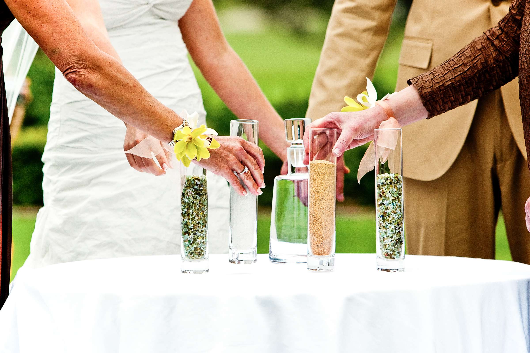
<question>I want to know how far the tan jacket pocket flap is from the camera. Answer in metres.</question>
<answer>2.15</answer>
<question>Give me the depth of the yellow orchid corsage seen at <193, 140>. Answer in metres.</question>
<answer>1.54</answer>
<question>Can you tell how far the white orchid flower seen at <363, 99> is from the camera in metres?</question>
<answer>1.74</answer>
